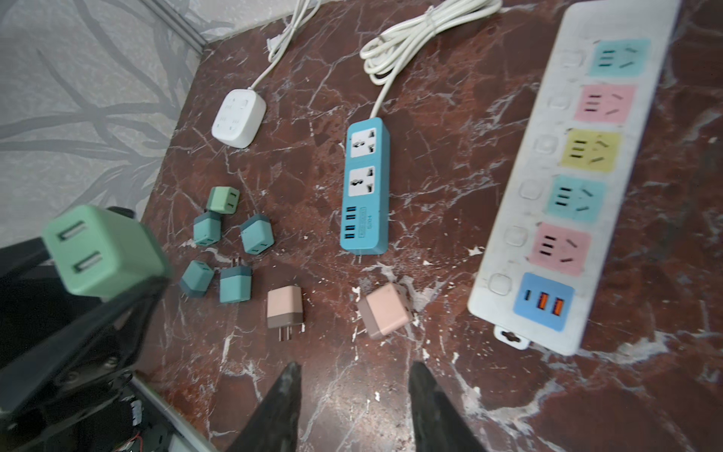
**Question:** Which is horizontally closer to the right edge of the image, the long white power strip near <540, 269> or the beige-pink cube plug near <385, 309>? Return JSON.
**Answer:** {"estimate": "the long white power strip"}

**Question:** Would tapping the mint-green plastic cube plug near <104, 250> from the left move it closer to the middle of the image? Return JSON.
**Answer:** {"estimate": "yes"}

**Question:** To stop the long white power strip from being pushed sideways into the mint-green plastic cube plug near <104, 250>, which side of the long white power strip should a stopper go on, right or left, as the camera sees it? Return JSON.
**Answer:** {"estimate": "left"}

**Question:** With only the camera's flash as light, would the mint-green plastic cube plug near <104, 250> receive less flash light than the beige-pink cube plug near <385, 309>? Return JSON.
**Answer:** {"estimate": "no"}

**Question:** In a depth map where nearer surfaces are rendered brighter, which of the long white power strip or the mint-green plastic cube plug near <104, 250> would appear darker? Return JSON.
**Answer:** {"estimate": "the long white power strip"}

